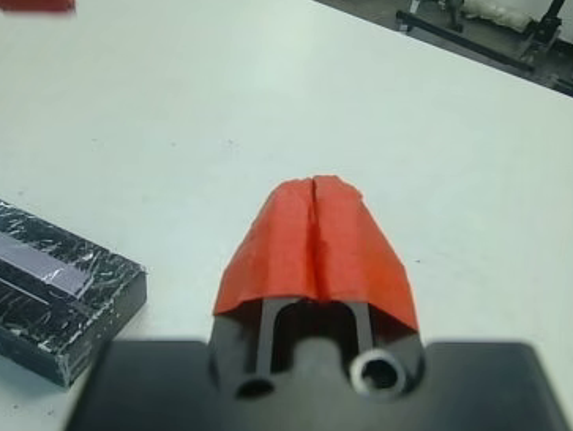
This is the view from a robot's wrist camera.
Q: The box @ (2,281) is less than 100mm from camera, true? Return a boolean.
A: False
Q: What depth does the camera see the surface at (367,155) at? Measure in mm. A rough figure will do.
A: Estimated at 385mm.
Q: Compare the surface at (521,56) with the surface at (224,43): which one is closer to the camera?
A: The surface at (224,43) is the nearer one.
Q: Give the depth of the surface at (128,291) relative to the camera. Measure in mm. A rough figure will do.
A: Looks like 223mm.
